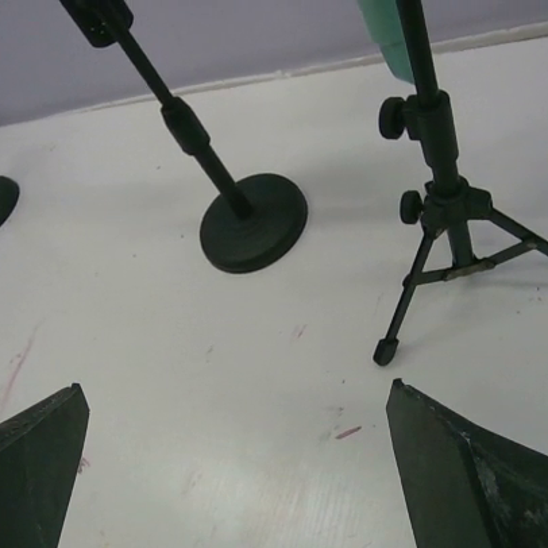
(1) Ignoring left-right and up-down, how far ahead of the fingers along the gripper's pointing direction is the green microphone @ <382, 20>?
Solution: 224 mm.
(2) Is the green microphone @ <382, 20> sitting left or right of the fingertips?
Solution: Right.
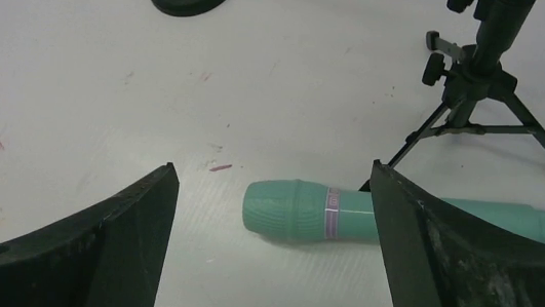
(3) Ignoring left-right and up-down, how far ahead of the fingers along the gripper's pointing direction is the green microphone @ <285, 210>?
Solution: 54 mm.
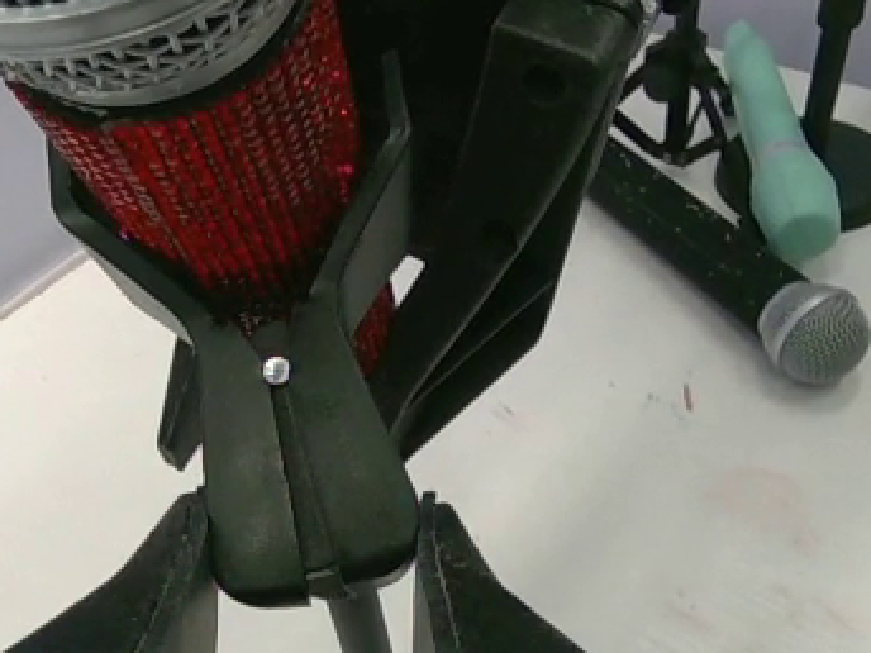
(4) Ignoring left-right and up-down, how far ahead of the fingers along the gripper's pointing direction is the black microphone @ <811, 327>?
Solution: 262 mm.
